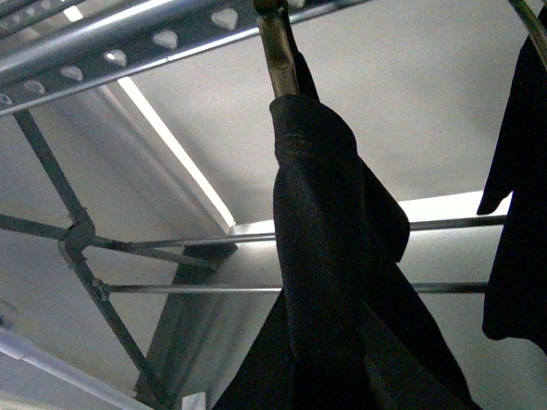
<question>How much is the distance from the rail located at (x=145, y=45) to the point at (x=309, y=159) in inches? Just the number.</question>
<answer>10.5</answer>
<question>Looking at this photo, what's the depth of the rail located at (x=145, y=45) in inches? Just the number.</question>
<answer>11.9</answer>
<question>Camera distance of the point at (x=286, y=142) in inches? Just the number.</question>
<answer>4.0</answer>
